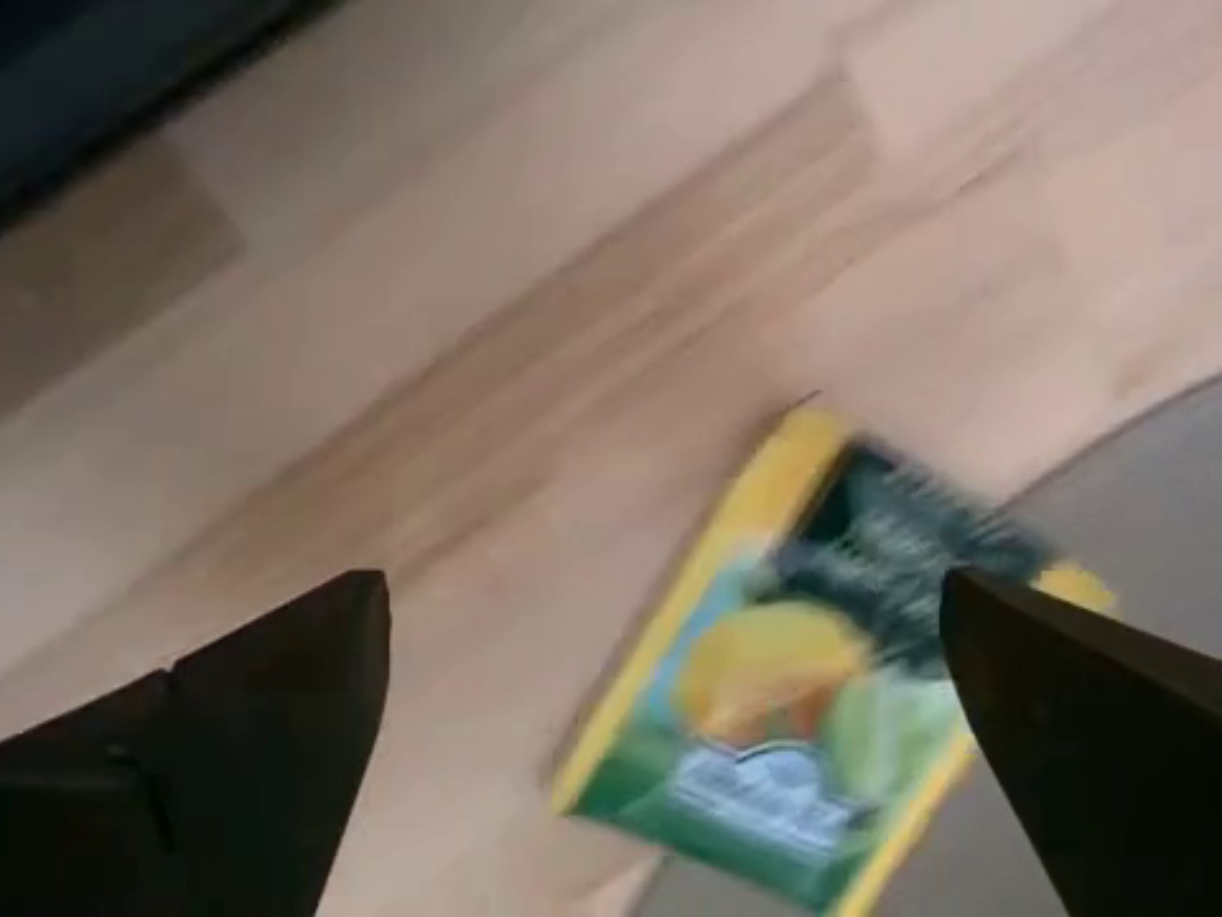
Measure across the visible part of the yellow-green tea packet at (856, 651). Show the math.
Real size ~ 7.3 cm
Opposite edges: (721, 868), (957, 490)
Size in the image = sqrt((957 - 721)**2 + (868 - 490)**2) = 446 px
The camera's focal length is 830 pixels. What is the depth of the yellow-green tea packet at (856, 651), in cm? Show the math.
Depth = focal length * real size / size in the image = 830 * 7.3 / 446 = 13.6 cm
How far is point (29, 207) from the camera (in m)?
0.091
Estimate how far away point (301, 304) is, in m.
0.101
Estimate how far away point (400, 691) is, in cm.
11.9
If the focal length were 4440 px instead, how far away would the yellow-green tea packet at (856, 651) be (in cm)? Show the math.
Depth = focal length * real size / size in the image = 4440 * 7.3 / 446 = 72.7 cm
